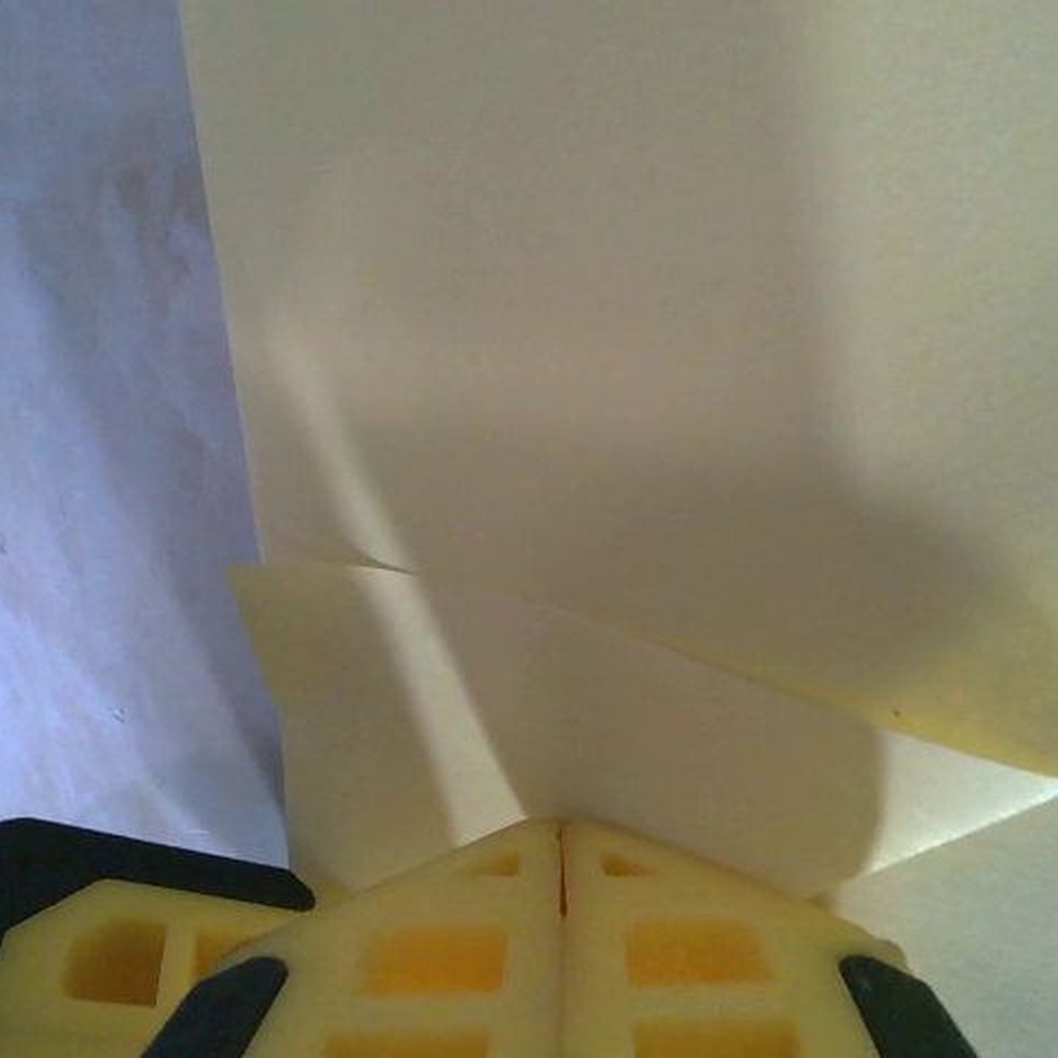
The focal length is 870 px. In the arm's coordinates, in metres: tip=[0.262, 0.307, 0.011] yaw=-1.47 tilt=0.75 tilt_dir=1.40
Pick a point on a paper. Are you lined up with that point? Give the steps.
Paper: at (737, 336)
Where the gripper would land if lowered vertically: (564, 862)
Gap right in the picture ≈ 0.018 m
Gap up in the picture ≈ 0.056 m
Picture right, in the arm's axes = (cos(yaw), sin(yaw)) = (cos(-1.47), sin(-1.47)) = (0.101, -0.995)
Picture up, in the arm's axes = (-sin(yaw), cos(yaw)) = (0.995, 0.101)
Move = gap right · picture right + gap up · picture up = 0.018 · (0.101, -0.995) + 0.056 · (0.995, 0.101) = (0.058, -0.012) m
Goal = tip + move = (0.262, 0.307) + (0.058, -0.012) = (0.320, 0.295) m
Length of the move = √(0.058² + (-0.012)²) = 0.059 m
Lined up (within 0.02 m)? 0.059 ≥ 0.02, so no
